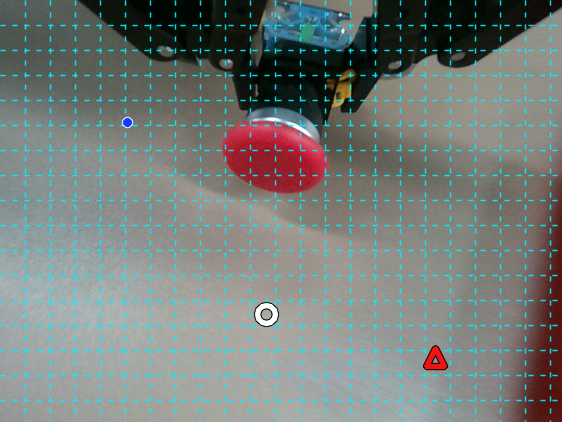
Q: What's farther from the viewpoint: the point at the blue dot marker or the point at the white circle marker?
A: the point at the blue dot marker
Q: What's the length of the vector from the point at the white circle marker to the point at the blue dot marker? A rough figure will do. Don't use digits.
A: one hundred twenty-three millimetres
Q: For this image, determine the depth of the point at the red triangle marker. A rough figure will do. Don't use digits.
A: one hundred fifty-three millimetres
